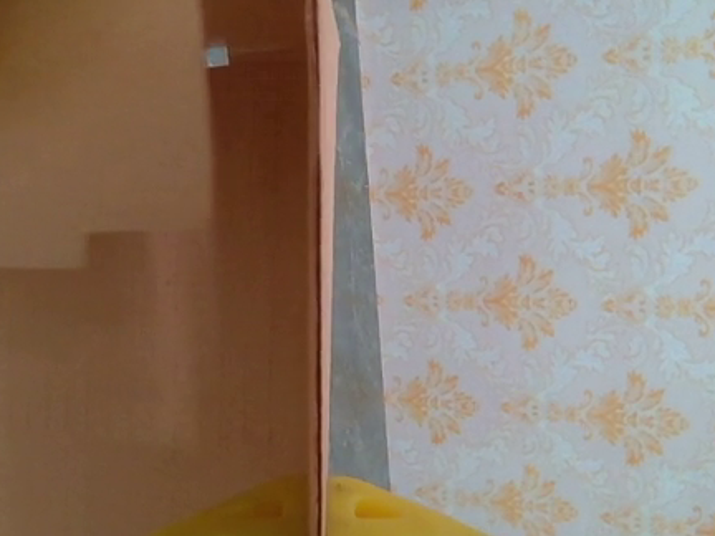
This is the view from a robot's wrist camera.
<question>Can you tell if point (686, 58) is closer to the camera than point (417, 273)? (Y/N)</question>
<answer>Y</answer>
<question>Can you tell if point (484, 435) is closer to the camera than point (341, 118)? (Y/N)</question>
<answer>N</answer>
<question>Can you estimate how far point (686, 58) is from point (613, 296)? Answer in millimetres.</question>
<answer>~138 millimetres</answer>
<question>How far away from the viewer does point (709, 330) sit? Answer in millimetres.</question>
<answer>~380 millimetres</answer>
